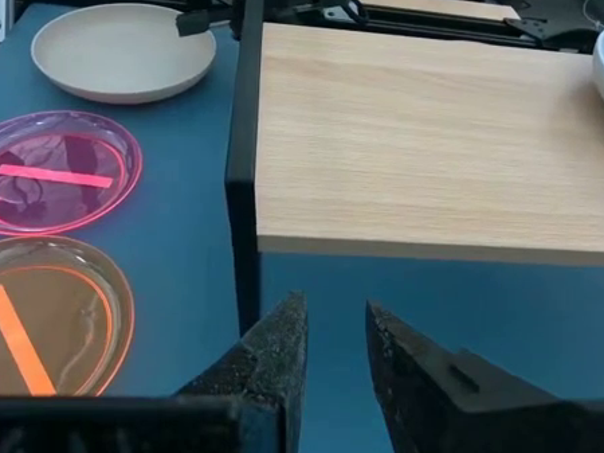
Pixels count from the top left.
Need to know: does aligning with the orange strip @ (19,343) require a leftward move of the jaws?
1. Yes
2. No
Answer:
1
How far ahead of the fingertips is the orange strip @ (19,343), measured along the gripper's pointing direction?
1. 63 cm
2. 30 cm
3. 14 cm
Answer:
3
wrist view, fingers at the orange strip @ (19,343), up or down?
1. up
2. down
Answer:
2
